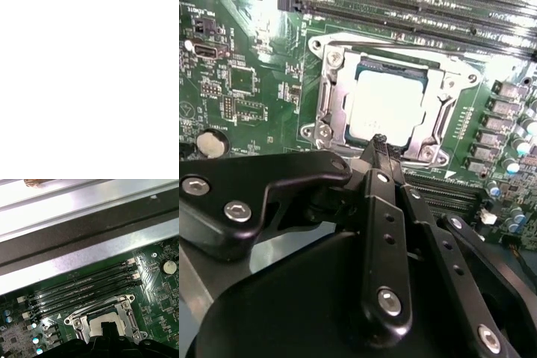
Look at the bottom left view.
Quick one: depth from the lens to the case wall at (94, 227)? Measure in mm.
56 mm.
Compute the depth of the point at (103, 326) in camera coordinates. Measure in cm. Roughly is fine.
14 cm.
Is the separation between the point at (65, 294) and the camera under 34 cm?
Yes.
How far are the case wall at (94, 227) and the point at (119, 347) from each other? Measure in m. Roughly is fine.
0.09 m.
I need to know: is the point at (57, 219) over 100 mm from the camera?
Yes.
